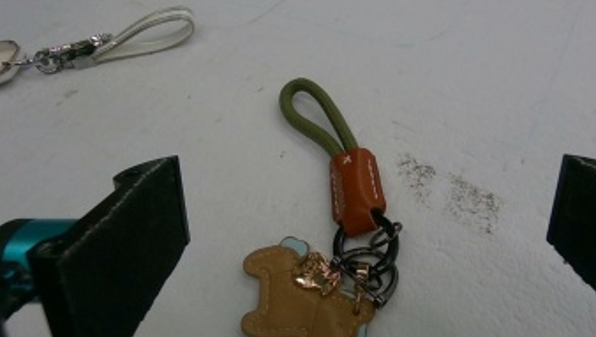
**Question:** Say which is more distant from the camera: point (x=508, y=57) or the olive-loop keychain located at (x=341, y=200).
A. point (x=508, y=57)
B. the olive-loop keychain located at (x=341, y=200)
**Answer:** A

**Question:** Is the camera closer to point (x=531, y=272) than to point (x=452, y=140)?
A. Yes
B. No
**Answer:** A

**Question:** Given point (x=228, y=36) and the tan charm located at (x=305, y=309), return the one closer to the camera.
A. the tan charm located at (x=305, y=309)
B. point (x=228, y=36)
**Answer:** A

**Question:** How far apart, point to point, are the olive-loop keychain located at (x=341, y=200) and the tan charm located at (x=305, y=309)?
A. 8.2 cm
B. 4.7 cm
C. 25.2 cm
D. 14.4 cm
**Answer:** B

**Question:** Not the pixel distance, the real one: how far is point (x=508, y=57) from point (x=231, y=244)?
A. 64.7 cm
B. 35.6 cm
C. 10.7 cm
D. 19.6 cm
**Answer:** D

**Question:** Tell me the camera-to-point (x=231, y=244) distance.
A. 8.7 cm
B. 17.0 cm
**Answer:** B

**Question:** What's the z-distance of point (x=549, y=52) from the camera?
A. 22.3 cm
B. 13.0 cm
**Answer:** A

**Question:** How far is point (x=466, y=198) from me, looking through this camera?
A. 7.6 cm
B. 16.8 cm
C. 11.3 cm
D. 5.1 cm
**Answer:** B

